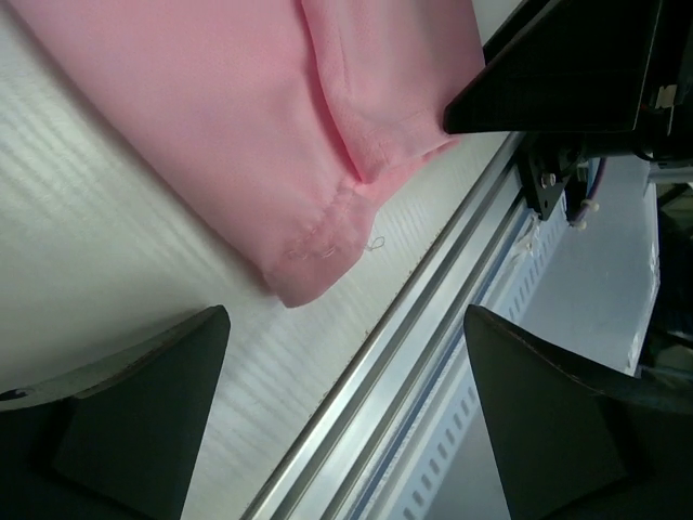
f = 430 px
| required lateral move for the pink cloth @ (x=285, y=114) | Left |
| the pink cloth approach depth from the jaw tips | 65 mm |
